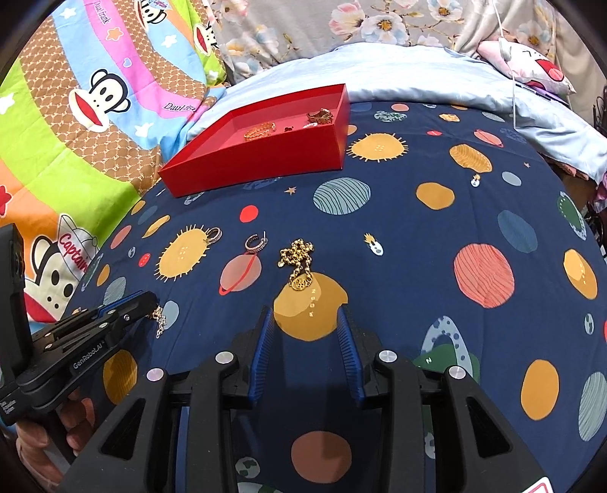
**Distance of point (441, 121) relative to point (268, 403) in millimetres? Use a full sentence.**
Point (268, 403) and point (441, 121) sit about 388 millimetres from each other.

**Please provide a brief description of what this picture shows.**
Black gripper jaws with blue inner pads are positioned over a dark, space-themed fabric on which several pieces of gold-toned jewelry lie near a red box, with colorful bedding in the background.

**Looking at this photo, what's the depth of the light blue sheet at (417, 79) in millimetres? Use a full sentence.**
The light blue sheet at (417, 79) lies at roughly 348 millimetres from the camera.

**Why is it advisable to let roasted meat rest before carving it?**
Resting helps the meat retain its juices when it is carved.

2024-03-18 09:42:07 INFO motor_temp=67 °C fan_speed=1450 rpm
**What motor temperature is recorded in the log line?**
The recorded motor temperature is 67 °C.

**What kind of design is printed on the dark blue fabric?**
It is printed with colorful planets, suns and other outer-space motifs.

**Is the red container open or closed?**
The red container is open at the top.

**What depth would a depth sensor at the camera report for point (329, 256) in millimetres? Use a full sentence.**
In camera coordinates, point (329, 256) has a depth of 160 millimetres.

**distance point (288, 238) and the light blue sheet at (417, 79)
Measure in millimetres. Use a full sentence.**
As the crow flies, point (288, 238) to the light blue sheet at (417, 79) is 468 millimetres.

